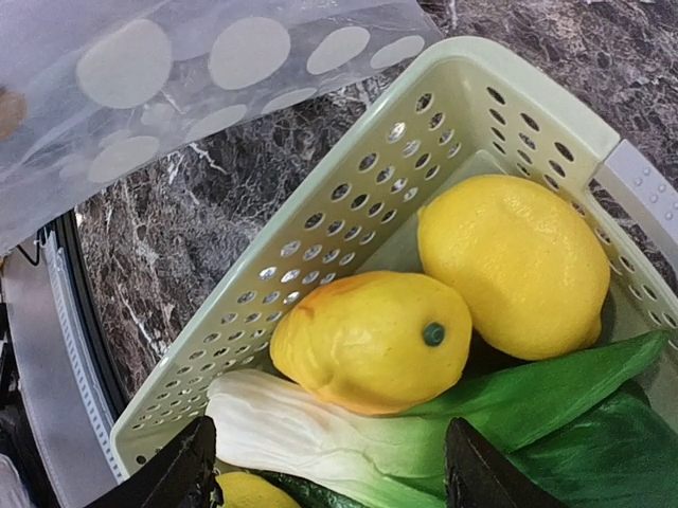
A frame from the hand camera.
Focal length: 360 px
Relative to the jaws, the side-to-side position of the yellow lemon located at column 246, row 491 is 2 in left.
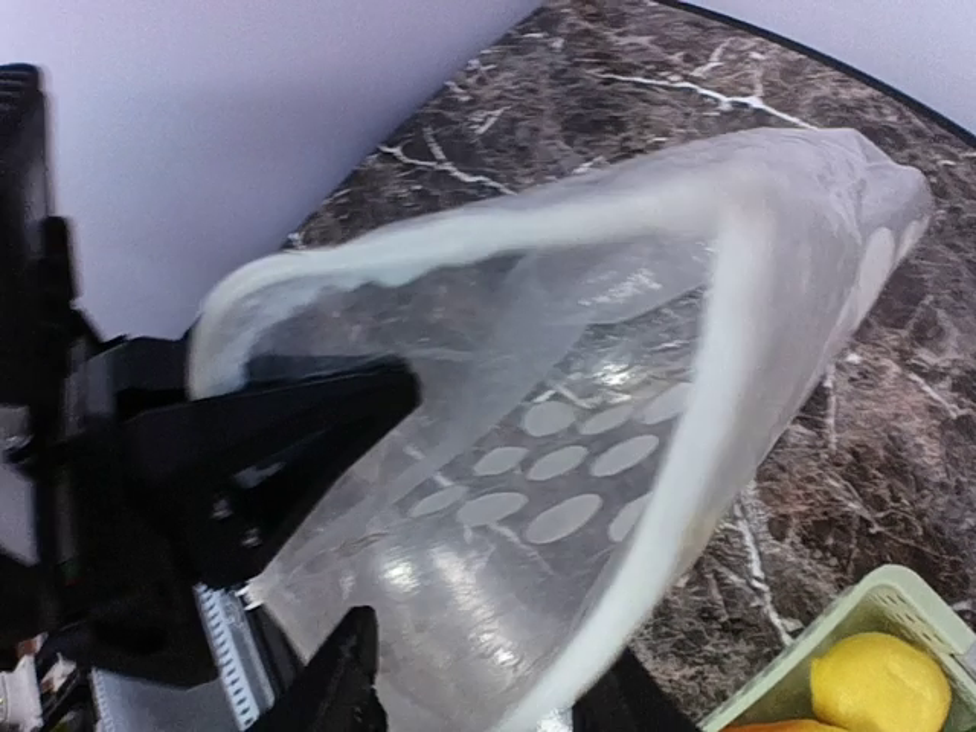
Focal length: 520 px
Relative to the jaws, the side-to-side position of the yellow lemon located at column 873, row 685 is 7 in right.
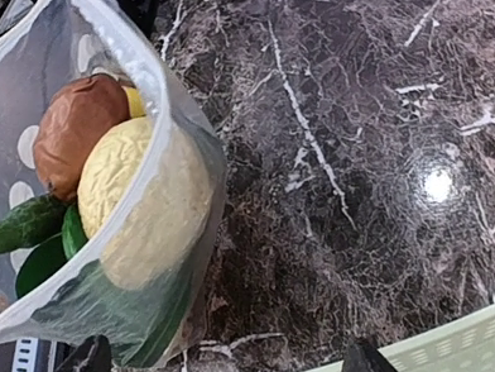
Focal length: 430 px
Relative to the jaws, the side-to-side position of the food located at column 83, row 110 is 3 in left.
